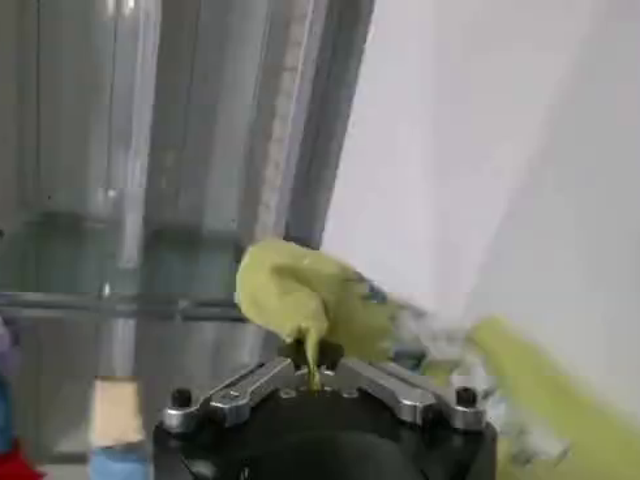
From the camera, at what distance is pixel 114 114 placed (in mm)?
1218

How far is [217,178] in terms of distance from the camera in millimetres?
1376

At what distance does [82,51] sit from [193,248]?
643mm

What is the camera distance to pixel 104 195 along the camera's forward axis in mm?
1281

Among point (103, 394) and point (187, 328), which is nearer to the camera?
point (103, 394)

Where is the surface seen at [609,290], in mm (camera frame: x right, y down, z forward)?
(190, 33, 298)

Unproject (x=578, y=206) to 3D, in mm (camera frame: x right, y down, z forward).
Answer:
(183, -23, 322)

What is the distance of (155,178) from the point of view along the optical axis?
1311mm

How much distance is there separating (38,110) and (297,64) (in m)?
0.743

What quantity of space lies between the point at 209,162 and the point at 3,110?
56.5cm

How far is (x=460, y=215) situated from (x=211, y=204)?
43.02 inches

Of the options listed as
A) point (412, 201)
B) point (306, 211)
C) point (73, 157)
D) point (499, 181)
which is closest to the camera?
point (499, 181)

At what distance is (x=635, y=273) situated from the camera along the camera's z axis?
0.935 feet

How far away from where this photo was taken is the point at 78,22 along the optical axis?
1.117 meters

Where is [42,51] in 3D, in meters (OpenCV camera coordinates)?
(-0.752, -0.511, 1.104)

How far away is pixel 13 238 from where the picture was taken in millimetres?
1091

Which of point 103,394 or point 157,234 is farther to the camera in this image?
point 157,234

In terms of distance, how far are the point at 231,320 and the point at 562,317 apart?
83.6 centimetres

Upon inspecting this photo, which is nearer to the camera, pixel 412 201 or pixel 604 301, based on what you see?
pixel 604 301

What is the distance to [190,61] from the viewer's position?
1235mm

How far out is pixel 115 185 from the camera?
4.194ft

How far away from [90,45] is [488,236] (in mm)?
1210

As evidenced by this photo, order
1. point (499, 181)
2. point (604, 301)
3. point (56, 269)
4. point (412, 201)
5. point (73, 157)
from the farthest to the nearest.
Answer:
point (73, 157)
point (56, 269)
point (412, 201)
point (499, 181)
point (604, 301)
